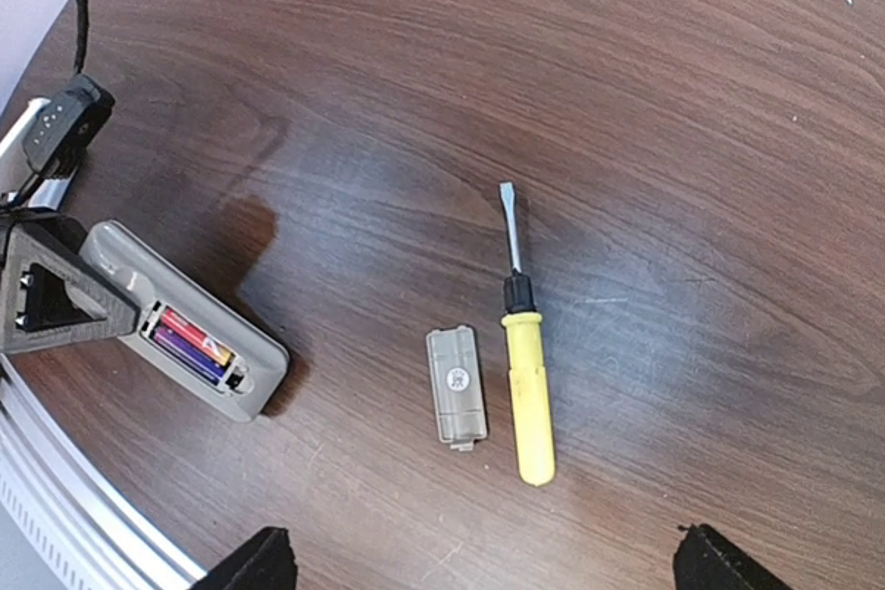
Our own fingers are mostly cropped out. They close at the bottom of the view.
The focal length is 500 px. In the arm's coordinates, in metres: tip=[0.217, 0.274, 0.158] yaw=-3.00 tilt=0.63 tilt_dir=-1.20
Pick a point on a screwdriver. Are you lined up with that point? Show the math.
Screwdriver: pixel (521, 321)
Where the gripper would land if lowered straight down: (531, 467)
Gap right in the image ≈ -0.003 m
Gap up in the image ≈ 0.068 m
Image right, in the arm's axes = (cos(yaw), sin(yaw)) = (cos(-3.00), sin(-3.00)) = (-0.990, -0.141)
Image up, in the arm's axes = (-sin(yaw), cos(yaw)) = (0.141, -0.990)
Move = gap right × image right + gap up × image up = -0.003 × (-0.990, -0.141) + 0.068 × (0.141, -0.990) = (0.013, -0.067) m
Goal = tip + move = (0.217, 0.274) + (0.013, -0.067) = (0.230, 0.207) m
Length of the move = √(0.013² + (-0.067)²) = 0.068 m
Lined up (within 0.02 m)? 0.068 ≥ 0.02, so no
